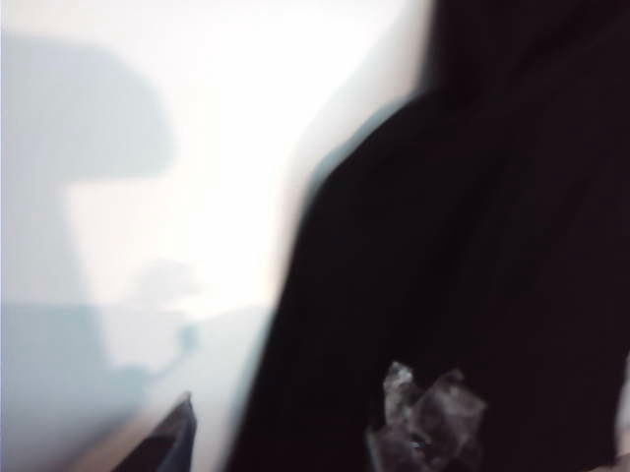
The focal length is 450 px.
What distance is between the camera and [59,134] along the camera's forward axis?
0.090m

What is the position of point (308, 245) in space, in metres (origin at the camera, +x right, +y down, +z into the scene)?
(-0.005, 0.003, 0.143)

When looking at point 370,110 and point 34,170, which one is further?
point 370,110

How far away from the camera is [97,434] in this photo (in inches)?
4.10

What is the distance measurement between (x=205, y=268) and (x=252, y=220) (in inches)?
0.75

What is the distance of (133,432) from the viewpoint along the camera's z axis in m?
0.110

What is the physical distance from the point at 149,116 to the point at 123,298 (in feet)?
0.139

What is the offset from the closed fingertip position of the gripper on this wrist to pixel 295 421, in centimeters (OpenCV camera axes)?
(0.1, 1.9, 4.3)

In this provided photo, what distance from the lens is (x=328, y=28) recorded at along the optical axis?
0.137 m

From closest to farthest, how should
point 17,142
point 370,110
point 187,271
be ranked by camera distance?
point 17,142
point 187,271
point 370,110

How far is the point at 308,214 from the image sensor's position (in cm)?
14.2

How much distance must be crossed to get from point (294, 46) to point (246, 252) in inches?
2.39

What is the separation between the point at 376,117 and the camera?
157 mm

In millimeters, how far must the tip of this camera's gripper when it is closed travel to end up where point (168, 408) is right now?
37

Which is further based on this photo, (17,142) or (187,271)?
(187,271)

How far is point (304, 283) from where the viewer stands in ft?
0.464

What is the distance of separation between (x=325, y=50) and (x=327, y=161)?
33mm

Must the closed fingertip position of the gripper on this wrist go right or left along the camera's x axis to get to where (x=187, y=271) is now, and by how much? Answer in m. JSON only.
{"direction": "left", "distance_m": 0.025}

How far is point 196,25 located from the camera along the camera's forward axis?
0.108m

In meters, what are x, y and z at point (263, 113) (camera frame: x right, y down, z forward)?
(-0.017, -0.034, 0.124)

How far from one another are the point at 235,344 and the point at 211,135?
5.8cm

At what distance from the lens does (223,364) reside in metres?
0.125

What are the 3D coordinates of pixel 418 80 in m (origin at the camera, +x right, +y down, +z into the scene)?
(0.036, -0.060, 0.170)

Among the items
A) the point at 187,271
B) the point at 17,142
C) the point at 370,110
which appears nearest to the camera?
the point at 17,142

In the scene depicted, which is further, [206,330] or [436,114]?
[436,114]
